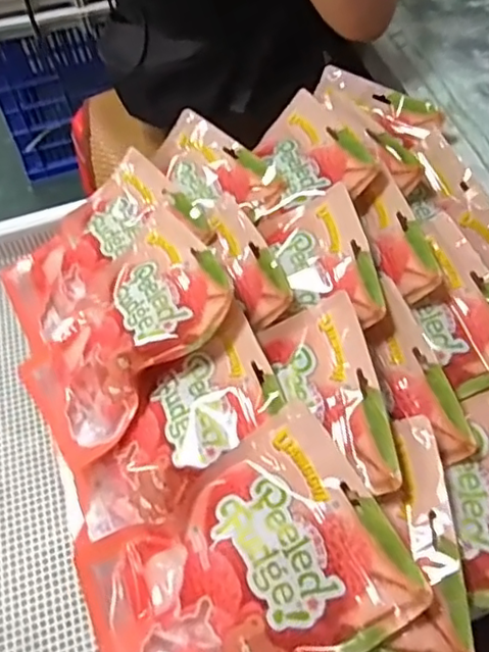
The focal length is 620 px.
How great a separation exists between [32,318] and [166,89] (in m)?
0.360

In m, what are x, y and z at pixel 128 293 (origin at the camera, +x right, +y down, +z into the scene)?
(-0.106, -0.033, 0.572)

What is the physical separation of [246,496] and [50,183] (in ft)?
4.328

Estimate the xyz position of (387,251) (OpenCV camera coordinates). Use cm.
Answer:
(13.2, -7.1, 56.6)

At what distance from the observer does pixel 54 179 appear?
1591 millimetres

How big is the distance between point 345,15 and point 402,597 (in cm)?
57.2

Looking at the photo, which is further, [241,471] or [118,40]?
[118,40]

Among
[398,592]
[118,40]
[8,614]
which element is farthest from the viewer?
[118,40]

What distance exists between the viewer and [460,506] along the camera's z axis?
462 millimetres

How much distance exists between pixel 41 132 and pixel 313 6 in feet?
3.365

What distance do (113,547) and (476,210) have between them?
41.9cm

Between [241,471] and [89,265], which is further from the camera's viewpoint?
[89,265]

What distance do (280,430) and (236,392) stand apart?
0.062 metres

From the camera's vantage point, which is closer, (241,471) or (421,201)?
(241,471)

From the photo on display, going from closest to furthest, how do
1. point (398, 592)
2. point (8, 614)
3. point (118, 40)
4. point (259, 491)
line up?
point (398, 592) → point (259, 491) → point (8, 614) → point (118, 40)

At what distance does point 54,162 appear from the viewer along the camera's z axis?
1584mm

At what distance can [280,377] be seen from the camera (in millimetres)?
515

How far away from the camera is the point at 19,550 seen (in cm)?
62.6

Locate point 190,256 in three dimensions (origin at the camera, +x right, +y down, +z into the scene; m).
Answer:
(-0.049, -0.066, 0.565)

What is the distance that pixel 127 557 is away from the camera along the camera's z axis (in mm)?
484

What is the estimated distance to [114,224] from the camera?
63.6 cm

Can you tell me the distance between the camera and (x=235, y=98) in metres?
0.821

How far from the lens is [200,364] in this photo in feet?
1.773
